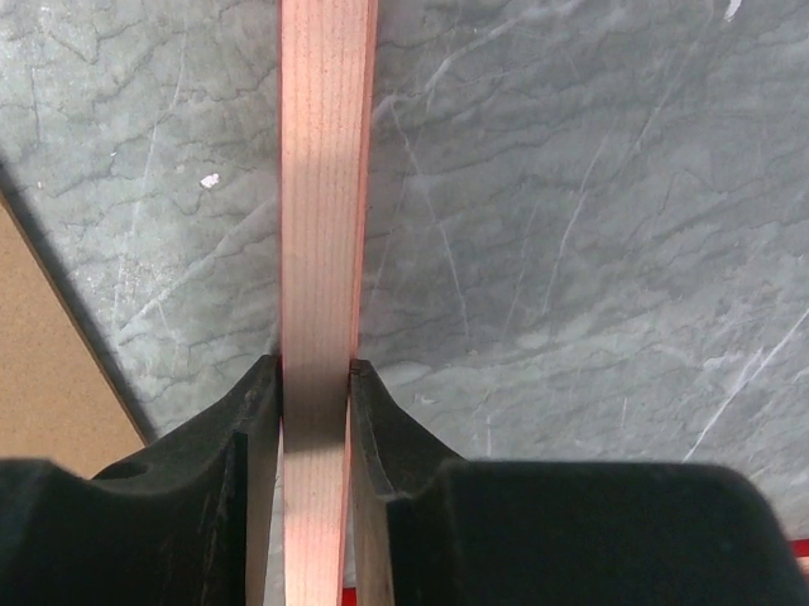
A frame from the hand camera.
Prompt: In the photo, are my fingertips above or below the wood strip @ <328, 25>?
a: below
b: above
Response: a

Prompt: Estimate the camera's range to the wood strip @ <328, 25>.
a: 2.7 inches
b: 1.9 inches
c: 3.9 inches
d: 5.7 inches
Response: c

